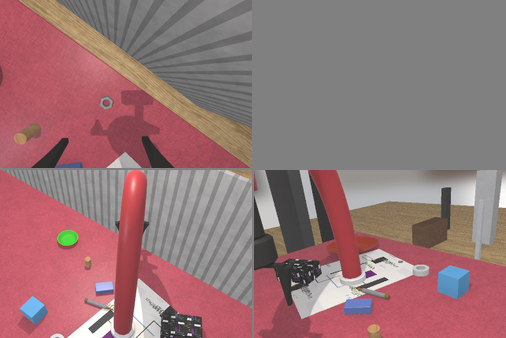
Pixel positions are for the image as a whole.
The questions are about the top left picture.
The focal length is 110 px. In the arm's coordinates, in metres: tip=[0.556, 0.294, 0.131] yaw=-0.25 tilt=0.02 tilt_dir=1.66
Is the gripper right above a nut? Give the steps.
Nut: at (105, 105)
Where the gripper would land: (109, 106)
Offset right in the picture: about -0.010 m
Offset up in the picture: about 0.002 m
Picture right, in the arm's axes = (cos(yaw), sin(yaw)) = (cos(-0.25), sin(-0.25)) = (0.969, -0.247)
Picture up, in the arm's axes = (-sin(yaw), cos(yaw)) = (0.247, 0.969)
Move = offset right * picture right + offset up * picture up = -0.010 * (0.969, -0.247) + 0.002 * (0.247, 0.969) = (-0.009, 0.004) m
New position = tip + move = (0.556, 0.294) + (-0.009, 0.004) = (0.547, 0.298) m
Length of the move = sqrt((-0.009)^2 + 0.004^2) = 0.010 m
Lined up (within 0.02 m)? 0.010 < 0.02, so yes
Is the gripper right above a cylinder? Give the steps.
Cylinder: at (27, 133)
Where the gripper would land: (109, 106)
Offset right in the picture: about -0.169 m
Offset up in the picture: about -0.045 m
Picture right, in the arm's axes = (cos(yaw), sin(yaw)) = (cos(-0.25), sin(-0.25)) = (0.969, -0.247)
Picture up, in the arm's axes = (-sin(yaw), cos(yaw)) = (0.247, 0.969)
Move = offset right * picture right + offset up * picture up = -0.169 * (0.969, -0.247) + (-0.045) * (0.247, 0.969) = (-0.175, -0.002) m
New position = tip + move = (0.556, 0.294) + (-0.175, -0.002) = (0.381, 0.292) m
Length of the move = sqrt((-0.175)^2 + (-0.002)^2) = 0.175 m
Lined up (within 0.02 m)? 0.175 >= 0.02, so no
